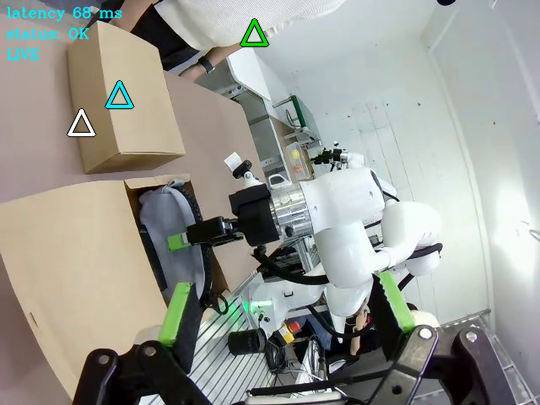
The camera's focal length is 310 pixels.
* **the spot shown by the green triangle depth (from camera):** 0.774 m
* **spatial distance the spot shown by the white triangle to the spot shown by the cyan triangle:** 0.076 m
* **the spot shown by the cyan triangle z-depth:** 0.397 m
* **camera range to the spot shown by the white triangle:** 0.397 m
